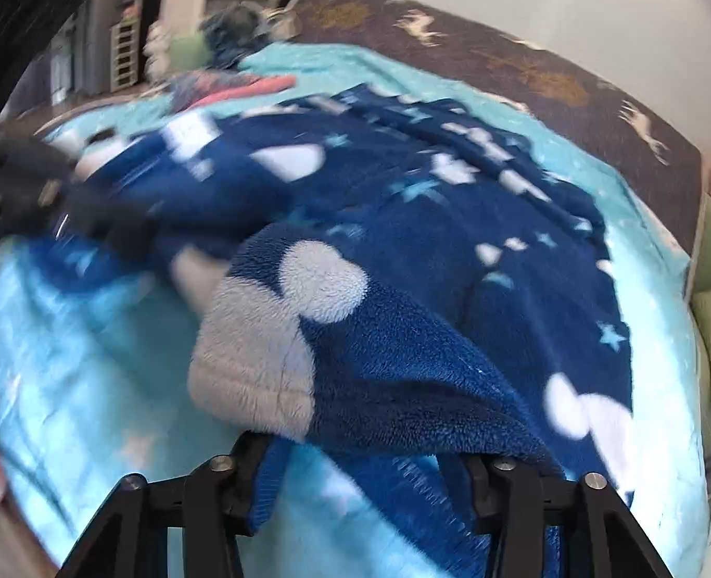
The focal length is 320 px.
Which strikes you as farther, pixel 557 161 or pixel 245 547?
pixel 557 161

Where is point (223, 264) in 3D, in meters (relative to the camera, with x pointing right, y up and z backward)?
(-0.055, 0.011, -0.125)

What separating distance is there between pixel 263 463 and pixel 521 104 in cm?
112.7

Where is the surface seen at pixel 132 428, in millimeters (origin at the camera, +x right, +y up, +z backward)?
(-88, -52, -95)

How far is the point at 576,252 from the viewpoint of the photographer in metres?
0.242

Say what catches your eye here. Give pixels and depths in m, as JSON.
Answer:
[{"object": "bedspread", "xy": [92, 349], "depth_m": 0.110}]

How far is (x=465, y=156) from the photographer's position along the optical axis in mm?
302

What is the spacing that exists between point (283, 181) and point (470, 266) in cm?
10.4

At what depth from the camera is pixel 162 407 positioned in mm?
104

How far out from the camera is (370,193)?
18.8cm

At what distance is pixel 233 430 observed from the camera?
0.103 metres

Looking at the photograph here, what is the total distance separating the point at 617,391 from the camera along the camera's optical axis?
0.128 metres

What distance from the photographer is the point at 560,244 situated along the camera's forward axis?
0.784 ft

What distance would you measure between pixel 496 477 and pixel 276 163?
0.677ft

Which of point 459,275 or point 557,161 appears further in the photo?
point 557,161

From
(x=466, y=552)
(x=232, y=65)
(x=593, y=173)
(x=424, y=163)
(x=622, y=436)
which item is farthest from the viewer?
(x=232, y=65)

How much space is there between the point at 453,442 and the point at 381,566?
0.057m

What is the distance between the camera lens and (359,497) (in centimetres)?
9.6
